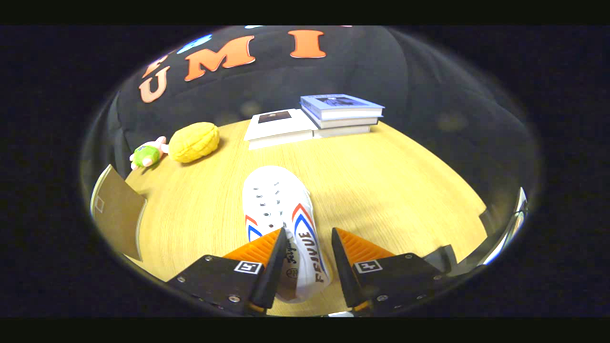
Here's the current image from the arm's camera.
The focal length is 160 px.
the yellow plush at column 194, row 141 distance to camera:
29.5 cm
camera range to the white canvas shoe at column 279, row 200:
17.8 cm
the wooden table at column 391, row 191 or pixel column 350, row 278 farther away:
the wooden table at column 391, row 191
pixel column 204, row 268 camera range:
5.7 cm
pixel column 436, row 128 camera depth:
50.6 cm
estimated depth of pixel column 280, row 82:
54.0 cm
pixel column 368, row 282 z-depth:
5.3 cm
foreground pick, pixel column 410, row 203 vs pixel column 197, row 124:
pixel column 410, row 203
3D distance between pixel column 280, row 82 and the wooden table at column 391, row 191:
63.5 cm
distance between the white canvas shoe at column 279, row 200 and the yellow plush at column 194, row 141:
30.2 cm
